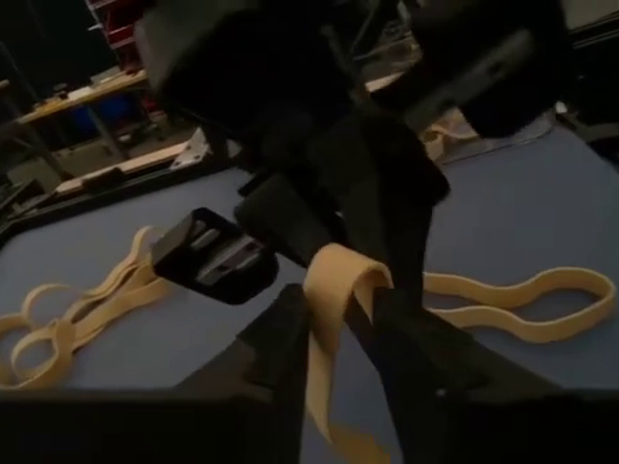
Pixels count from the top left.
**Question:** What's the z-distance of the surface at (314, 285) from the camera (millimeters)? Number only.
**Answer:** 108

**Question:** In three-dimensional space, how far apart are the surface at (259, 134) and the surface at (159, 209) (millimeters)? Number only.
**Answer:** 404

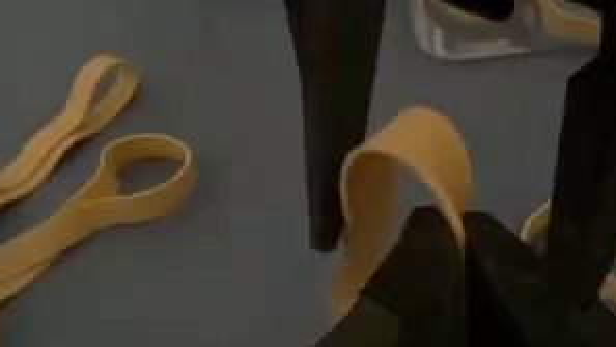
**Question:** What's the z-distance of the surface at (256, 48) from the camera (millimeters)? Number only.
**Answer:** 424

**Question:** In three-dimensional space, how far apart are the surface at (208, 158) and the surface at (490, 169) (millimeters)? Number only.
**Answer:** 148

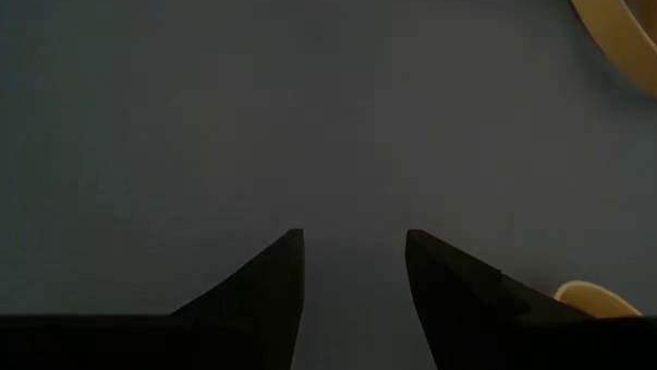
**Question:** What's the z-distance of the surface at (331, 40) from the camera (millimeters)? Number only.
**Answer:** 154

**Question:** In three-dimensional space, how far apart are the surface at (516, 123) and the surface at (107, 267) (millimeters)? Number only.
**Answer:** 174

